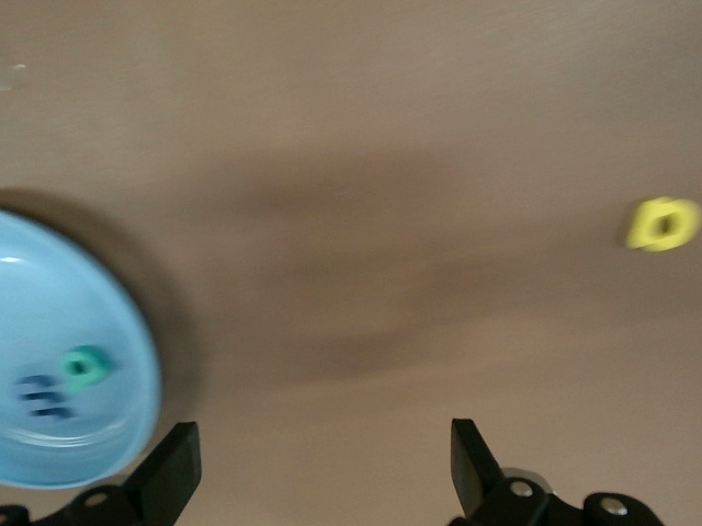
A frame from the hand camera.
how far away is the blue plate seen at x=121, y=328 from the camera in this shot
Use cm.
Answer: Roughly 25.7 centimeters from the viewpoint.
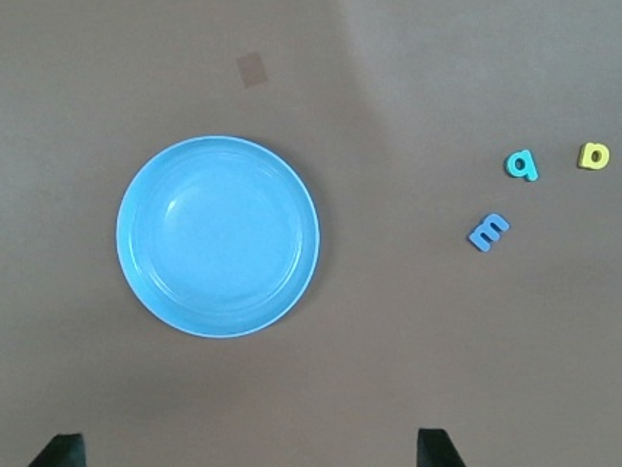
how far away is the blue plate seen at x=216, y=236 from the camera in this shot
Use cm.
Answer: Roughly 56.1 centimeters from the viewpoint.
